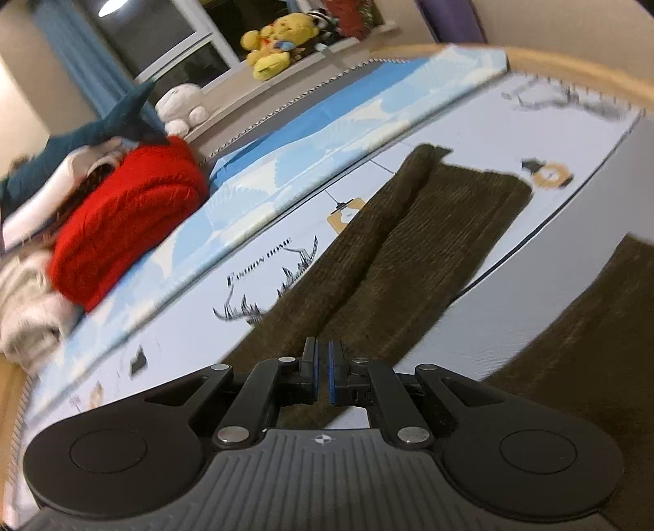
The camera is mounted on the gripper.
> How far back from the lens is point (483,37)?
0.797 m.
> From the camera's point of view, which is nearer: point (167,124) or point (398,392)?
Point (398,392).
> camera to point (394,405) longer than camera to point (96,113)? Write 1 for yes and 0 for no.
0
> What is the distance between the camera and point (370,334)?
0.283 m.
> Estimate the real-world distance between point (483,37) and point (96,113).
2.026 m.
